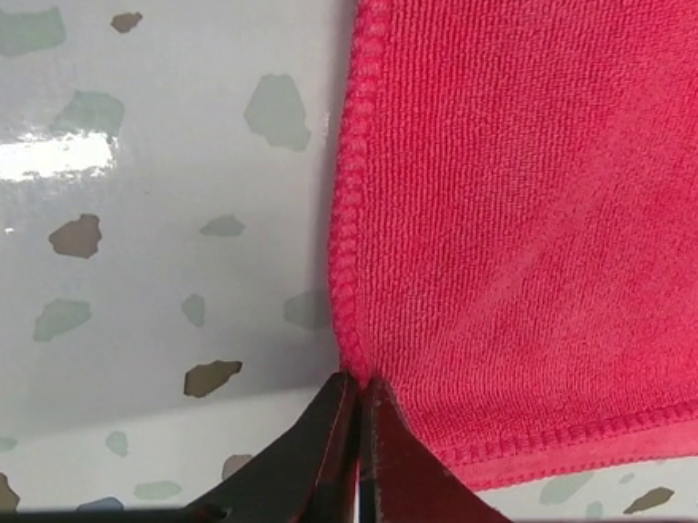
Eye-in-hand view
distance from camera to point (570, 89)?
Point (570, 89) sits about 0.131 m away.
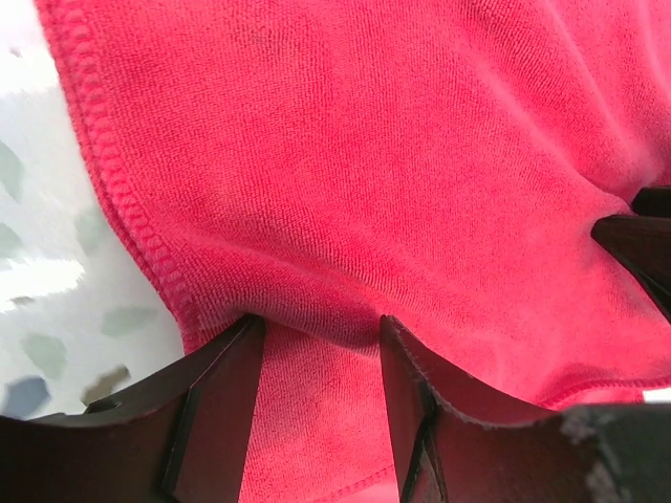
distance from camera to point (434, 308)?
Point (434, 308) sits about 0.174 m away.
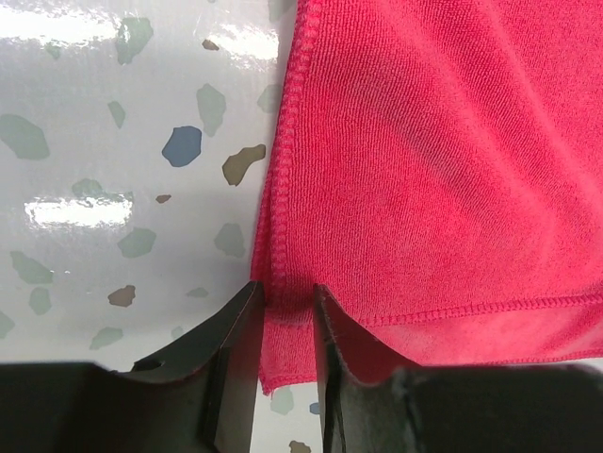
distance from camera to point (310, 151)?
Point (310, 151) sits about 0.140 m away.
